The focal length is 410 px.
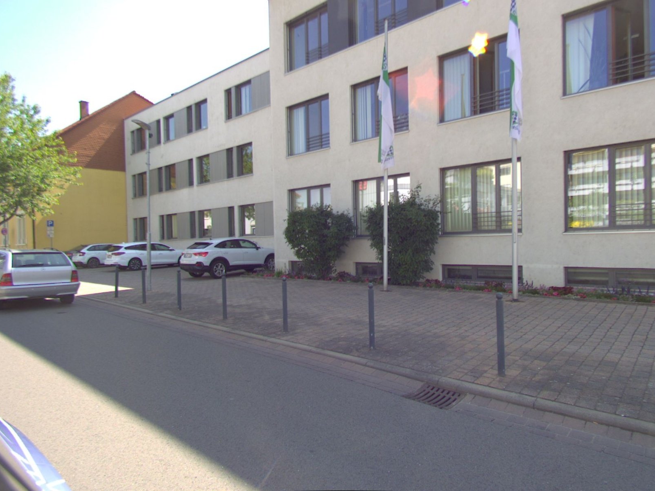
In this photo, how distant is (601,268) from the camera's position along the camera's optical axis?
930 cm

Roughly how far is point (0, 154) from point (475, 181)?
2458 centimetres

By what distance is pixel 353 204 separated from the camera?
14.3 metres

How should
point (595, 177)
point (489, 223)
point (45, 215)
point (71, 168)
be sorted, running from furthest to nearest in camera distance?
point (71, 168) > point (45, 215) > point (489, 223) > point (595, 177)

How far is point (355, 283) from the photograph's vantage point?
40.3 feet

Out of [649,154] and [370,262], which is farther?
[370,262]

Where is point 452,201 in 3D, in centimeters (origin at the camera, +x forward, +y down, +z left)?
(1233, -129, -383)

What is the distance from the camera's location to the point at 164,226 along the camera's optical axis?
29117 mm

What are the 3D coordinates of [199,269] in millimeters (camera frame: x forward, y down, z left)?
(15807, 902, 4856)

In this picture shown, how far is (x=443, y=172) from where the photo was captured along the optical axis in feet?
40.0

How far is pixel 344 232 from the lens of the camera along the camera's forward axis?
42.4 feet

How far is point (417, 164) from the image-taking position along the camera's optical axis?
12.4m

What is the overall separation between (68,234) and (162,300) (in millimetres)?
23917

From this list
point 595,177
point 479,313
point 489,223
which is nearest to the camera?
point 479,313

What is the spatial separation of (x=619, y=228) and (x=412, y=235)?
16.0 feet

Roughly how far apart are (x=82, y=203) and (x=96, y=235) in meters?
2.41

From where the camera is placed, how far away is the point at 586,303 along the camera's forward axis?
7814mm

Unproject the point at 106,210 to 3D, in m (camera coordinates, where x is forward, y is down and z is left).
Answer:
(31.97, -2.60, 16.81)

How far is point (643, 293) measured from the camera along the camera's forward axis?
26.8 feet

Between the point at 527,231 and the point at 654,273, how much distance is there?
2774 mm

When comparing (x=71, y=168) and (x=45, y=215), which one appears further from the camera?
(x=71, y=168)

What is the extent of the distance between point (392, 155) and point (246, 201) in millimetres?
13463
